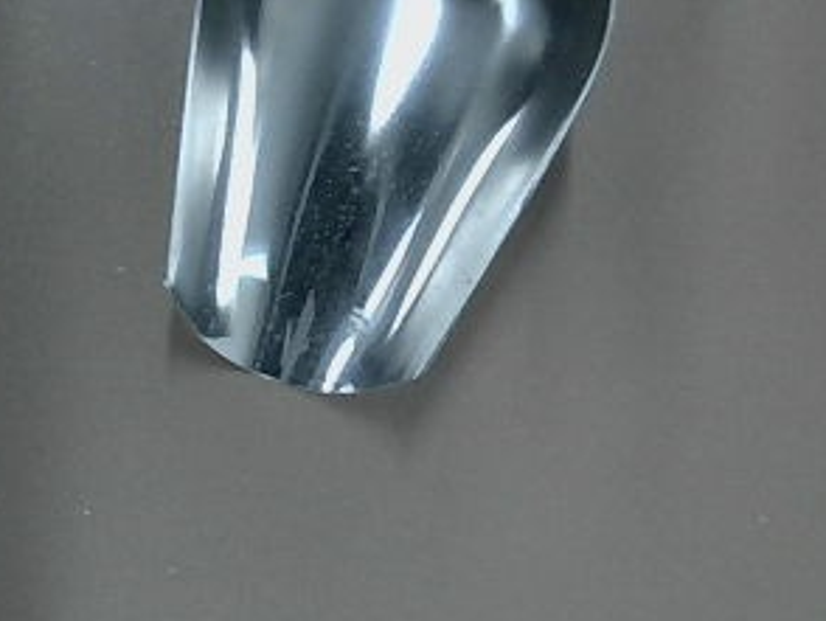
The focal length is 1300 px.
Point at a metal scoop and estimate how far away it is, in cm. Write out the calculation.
Location: (405, 9)
Endpoints: (199, 22), (584, 86)
Size in the image = √((584 − 199)² + (86 − 22)²) = 390 px
Real size ≈ 9.5 cm
Depth = focal length × real size / size in the image = 1300 × 9.5 / 390 = 31.7 cm
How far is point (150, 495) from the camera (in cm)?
34.0
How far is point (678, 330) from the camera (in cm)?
35.2
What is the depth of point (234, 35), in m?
0.320
